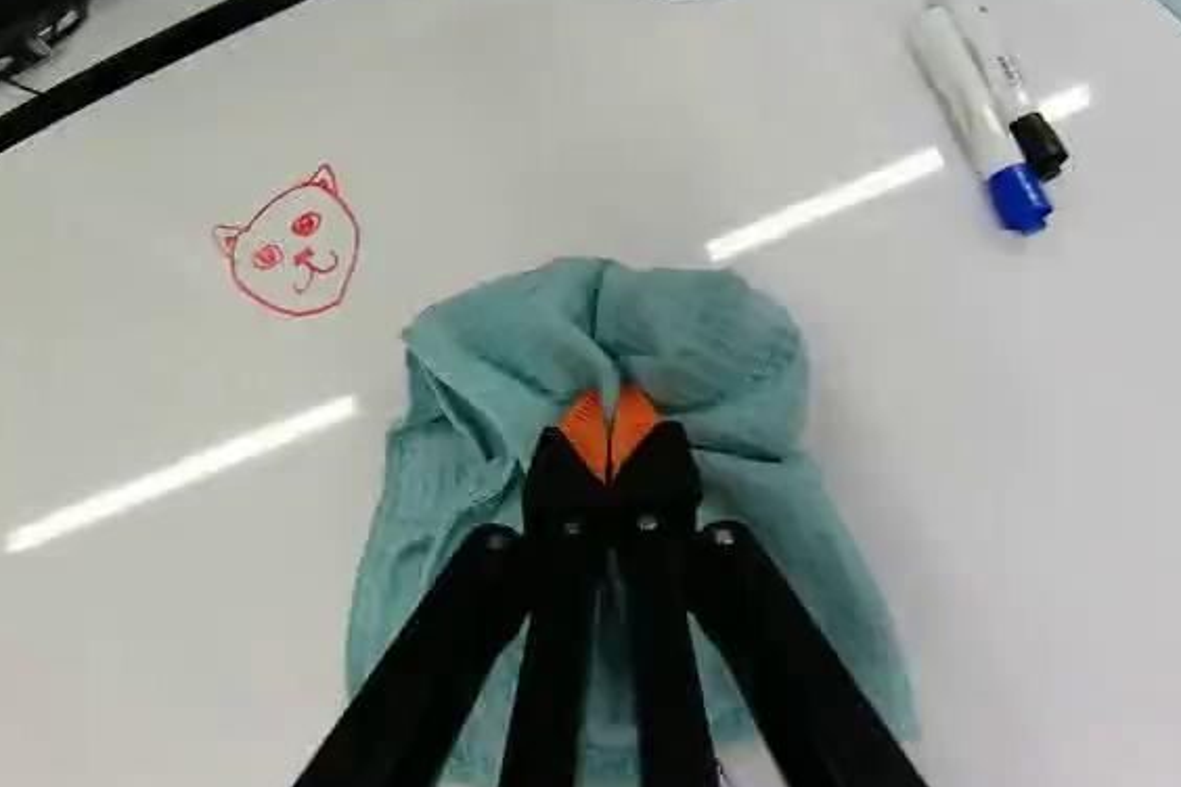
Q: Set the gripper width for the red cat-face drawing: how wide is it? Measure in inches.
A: 2.9 inches
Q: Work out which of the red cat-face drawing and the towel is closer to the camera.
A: the towel
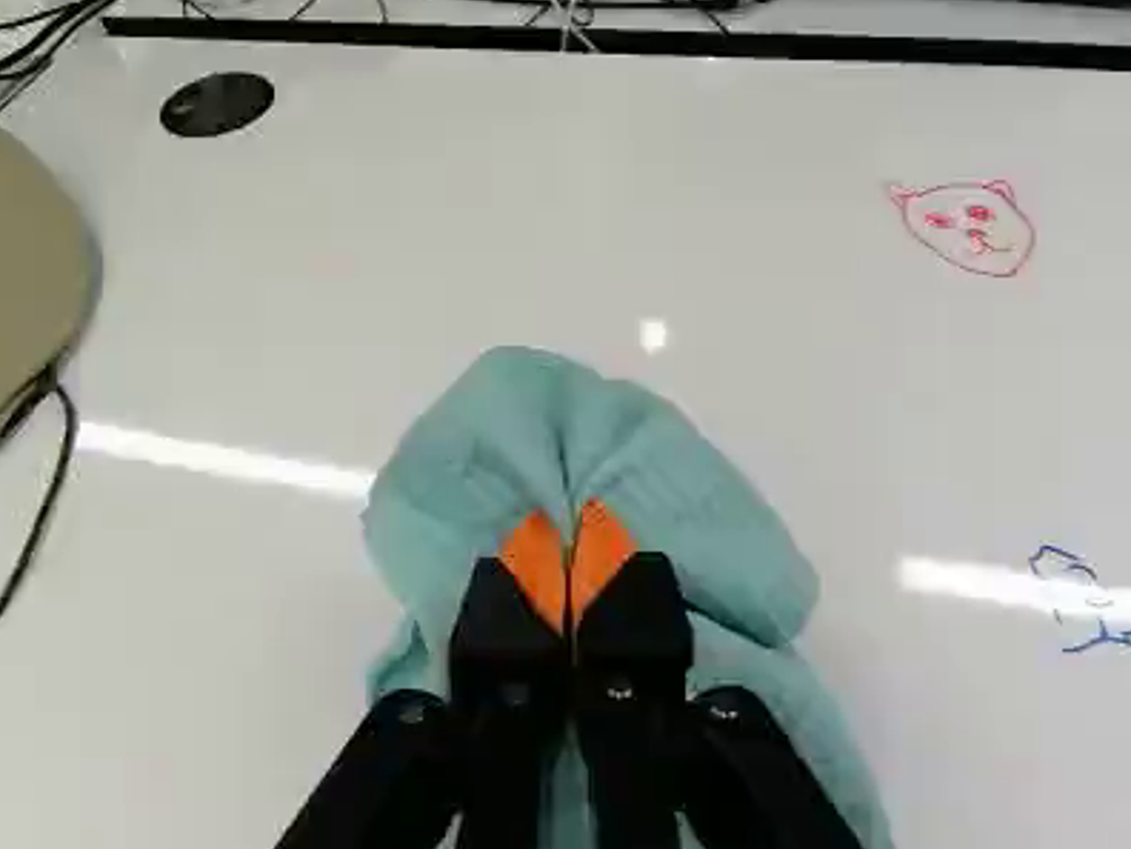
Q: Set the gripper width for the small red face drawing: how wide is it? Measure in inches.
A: 2.9 inches
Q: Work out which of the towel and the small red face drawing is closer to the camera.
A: the towel
